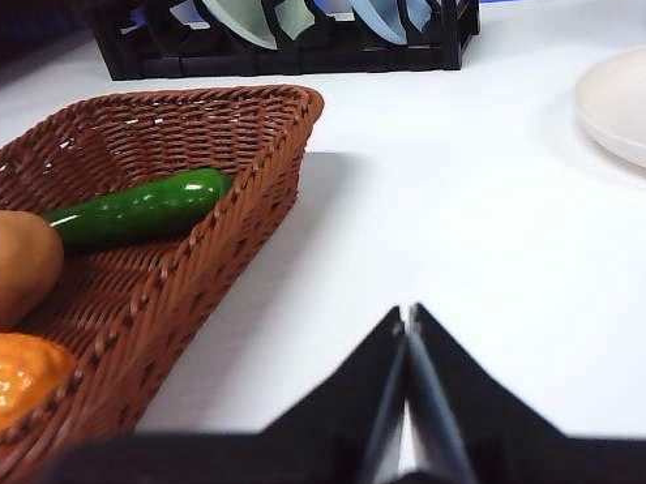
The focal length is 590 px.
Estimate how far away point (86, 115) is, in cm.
41.2
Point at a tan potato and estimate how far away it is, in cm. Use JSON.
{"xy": [22, 260], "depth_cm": 27.6}
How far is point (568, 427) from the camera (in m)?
0.227
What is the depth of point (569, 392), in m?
0.240
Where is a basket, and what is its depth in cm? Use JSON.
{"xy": [127, 307], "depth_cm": 22.0}
